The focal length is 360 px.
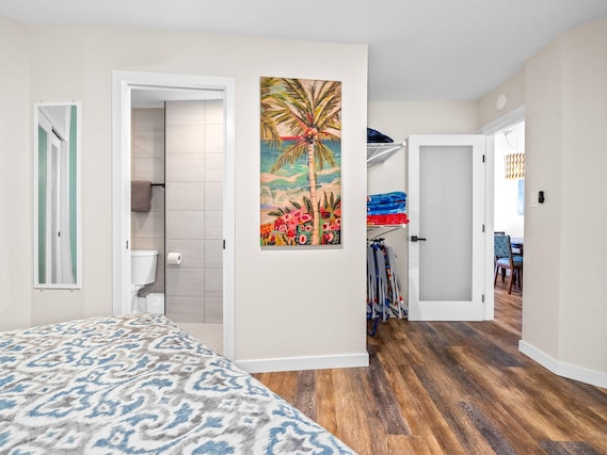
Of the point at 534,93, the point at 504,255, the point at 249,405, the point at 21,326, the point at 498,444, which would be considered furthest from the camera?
the point at 504,255

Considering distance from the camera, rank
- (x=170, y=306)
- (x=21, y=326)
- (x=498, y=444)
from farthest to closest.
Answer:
(x=170, y=306) → (x=21, y=326) → (x=498, y=444)

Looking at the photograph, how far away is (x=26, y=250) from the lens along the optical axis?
2514mm

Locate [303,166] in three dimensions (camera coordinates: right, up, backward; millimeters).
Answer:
(-1, 457, -2715)

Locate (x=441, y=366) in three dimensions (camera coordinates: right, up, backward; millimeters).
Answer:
(1056, -1065, -2778)

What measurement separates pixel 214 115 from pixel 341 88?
1.66 metres

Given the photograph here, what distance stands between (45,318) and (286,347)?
1.72 meters

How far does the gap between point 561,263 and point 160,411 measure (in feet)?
9.42

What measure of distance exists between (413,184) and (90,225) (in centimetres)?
318

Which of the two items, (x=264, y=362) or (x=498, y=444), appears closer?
(x=498, y=444)

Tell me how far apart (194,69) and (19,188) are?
1.47 m

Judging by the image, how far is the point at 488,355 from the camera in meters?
3.02

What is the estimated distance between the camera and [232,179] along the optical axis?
2641 millimetres

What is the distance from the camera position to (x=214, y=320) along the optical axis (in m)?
3.87

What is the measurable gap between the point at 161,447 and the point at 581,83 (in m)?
3.25

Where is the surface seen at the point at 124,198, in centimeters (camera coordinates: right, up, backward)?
(-126, 20, -253)

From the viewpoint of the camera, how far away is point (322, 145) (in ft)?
8.98

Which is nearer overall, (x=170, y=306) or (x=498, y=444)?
(x=498, y=444)

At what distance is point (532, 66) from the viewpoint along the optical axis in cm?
302

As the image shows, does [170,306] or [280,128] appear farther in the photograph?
[170,306]

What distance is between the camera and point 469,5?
90.1 inches

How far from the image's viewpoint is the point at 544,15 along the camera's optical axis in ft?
7.89

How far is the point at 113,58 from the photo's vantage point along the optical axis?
2506 millimetres
